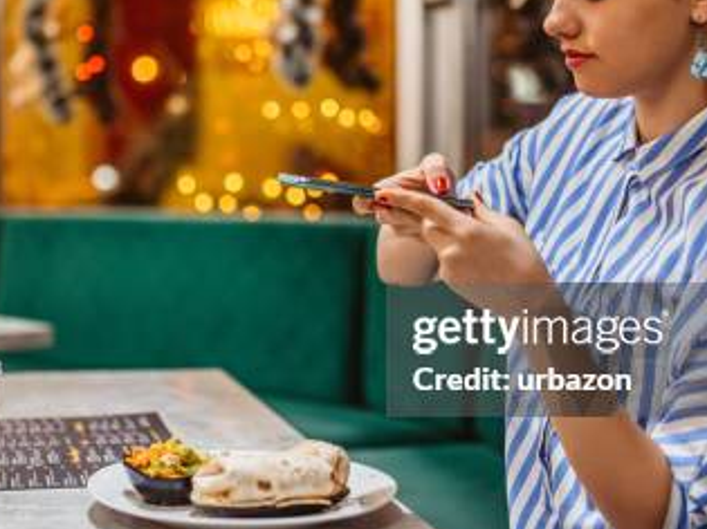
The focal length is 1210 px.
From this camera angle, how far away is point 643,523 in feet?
3.61

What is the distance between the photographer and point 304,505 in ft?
3.50

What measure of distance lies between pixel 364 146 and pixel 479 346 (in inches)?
46.3

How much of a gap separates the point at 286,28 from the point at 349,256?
81 centimetres

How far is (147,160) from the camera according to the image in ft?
15.1

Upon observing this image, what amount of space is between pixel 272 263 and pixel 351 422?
0.65 m

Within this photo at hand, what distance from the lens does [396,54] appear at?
382 centimetres

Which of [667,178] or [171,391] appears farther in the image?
[171,391]

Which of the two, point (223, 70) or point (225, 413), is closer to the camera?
point (225, 413)

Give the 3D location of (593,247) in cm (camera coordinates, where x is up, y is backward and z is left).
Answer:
(2, -136, -26)

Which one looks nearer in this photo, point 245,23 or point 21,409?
point 21,409

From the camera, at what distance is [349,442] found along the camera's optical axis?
2.84 m

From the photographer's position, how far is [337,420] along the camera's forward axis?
3.04m

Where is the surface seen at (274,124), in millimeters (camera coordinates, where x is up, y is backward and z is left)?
(487, -4182, 272)

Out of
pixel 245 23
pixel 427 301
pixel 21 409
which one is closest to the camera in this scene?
pixel 21 409

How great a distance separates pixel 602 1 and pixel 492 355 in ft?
5.73

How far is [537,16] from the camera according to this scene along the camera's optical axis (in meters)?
3.25

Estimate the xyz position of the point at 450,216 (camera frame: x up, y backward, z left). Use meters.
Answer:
(0.04, -1.05, -0.08)

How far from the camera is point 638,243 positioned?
1279mm

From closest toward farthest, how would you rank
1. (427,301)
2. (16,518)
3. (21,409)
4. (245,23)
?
(16,518), (21,409), (427,301), (245,23)

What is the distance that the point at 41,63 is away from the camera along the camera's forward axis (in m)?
4.44

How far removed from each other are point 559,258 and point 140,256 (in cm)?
256

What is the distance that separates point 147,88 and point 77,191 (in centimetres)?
55
